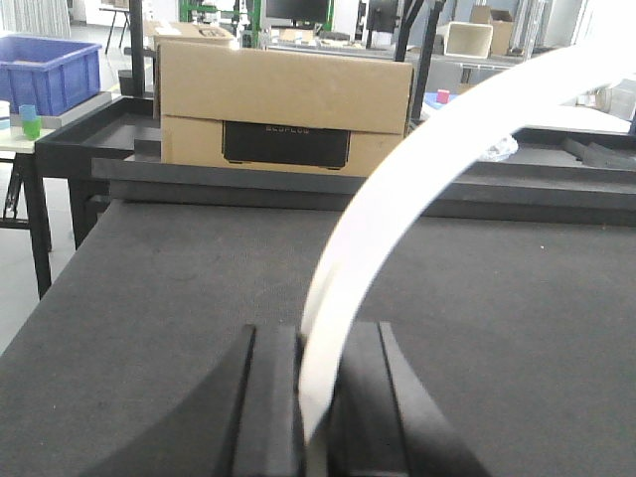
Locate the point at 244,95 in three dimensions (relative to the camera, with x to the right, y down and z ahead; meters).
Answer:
(-0.112, -0.216, 0.880)

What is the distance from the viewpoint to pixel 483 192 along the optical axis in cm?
96.1

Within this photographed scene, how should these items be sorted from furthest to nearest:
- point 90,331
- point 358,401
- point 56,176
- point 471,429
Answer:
point 56,176 > point 90,331 > point 471,429 > point 358,401

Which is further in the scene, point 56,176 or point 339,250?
point 56,176

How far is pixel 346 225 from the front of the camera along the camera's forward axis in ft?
0.305

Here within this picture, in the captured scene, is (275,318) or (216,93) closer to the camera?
(275,318)

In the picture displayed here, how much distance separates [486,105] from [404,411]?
0.177ft

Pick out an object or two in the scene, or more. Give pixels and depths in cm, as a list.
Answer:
- black panel (285, 144): 91.8 cm
- cardboard box (283, 89): 88.4 cm

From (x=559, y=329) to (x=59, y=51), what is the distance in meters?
1.625

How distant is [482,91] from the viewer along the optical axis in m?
0.089

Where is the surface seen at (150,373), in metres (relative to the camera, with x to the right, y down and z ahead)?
(-0.169, 0.168, 0.529)

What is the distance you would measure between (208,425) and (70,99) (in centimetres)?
160.0

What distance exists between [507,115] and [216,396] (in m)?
0.069

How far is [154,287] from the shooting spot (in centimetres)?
67.4

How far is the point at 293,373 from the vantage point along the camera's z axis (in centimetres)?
8.7

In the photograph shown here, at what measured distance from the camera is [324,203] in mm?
950

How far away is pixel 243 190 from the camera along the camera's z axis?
0.924 metres

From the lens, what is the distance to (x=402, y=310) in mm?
678
